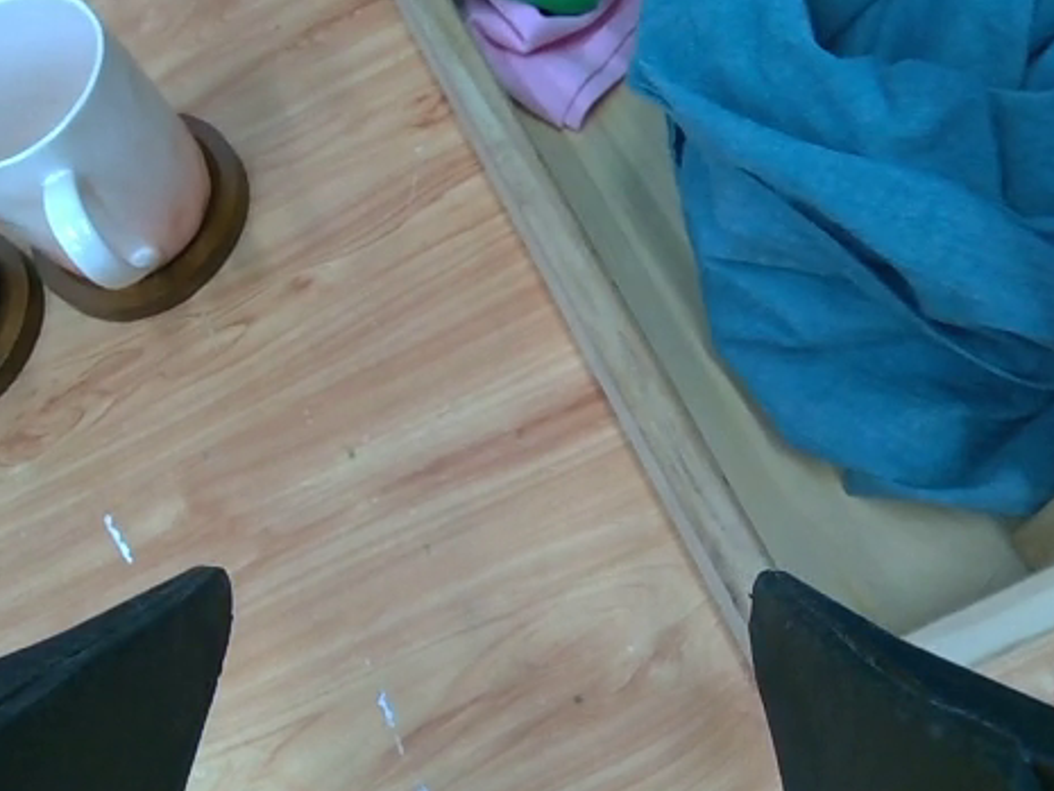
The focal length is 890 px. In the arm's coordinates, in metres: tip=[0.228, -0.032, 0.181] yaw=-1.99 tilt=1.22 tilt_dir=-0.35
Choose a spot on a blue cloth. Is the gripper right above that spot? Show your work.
Blue cloth: pixel (966, 157)
Spot straight below the gripper: (601, 698)
Gap right in the picture ≈ 0.113 m
Gap up in the picture ≈ 0.125 m
Picture right, in the arm's axes = (cos(yaw), sin(yaw)) = (cos(-1.99), sin(-1.99)) = (-0.407, -0.913)
Picture up, in the arm's axes = (-sin(yaw), cos(yaw)) = (0.913, -0.407)
Move = gap right × picture right + gap up × picture up = 0.113 × (-0.407, -0.913) + 0.125 × (0.913, -0.407) = (0.068, -0.154) m
Goal = tip + move = (0.228, -0.032) + (0.068, -0.154) = (0.296, -0.186) m
Length of the move = √(0.068² + (-0.154)²) = 0.168 m
Lined up (within 0.02 m)? 0.168 ≥ 0.02, so no
